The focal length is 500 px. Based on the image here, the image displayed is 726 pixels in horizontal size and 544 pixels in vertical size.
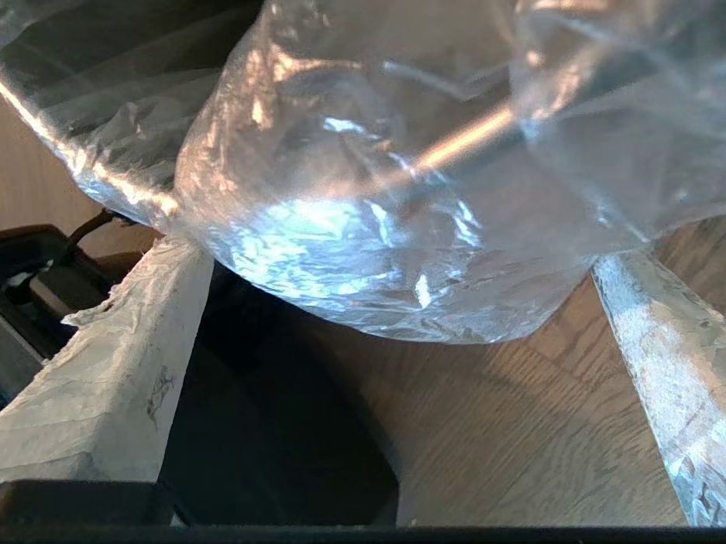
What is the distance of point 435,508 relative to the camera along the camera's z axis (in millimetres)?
538

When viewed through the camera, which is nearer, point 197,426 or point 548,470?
point 197,426

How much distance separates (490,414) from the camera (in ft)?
1.480

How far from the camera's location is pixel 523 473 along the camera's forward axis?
0.452 m

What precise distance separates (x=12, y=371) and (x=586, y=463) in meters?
0.458

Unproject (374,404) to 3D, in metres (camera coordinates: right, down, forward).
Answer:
(0.012, 0.142, 0.536)

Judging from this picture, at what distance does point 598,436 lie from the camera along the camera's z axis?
39.7 cm

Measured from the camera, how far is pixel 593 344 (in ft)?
1.228

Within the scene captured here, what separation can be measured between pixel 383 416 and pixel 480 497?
125mm

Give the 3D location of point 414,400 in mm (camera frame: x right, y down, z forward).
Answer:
(51, 129, 500)

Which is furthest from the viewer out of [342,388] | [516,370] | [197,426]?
[342,388]

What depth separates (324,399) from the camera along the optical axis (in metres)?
0.476

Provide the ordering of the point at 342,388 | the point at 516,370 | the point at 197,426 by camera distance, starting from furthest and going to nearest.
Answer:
1. the point at 342,388
2. the point at 516,370
3. the point at 197,426

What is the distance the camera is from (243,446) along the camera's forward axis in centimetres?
34.8

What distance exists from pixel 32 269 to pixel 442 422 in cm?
39.2

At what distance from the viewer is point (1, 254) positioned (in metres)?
0.403

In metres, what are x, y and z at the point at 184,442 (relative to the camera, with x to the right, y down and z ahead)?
(-0.114, 0.109, 0.316)

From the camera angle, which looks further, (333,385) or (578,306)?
(333,385)

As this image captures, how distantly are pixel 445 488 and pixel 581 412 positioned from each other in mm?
188

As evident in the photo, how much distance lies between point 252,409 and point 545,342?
234mm

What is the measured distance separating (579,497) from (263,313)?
33.4 centimetres

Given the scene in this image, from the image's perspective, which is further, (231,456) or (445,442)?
(445,442)

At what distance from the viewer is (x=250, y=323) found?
480mm
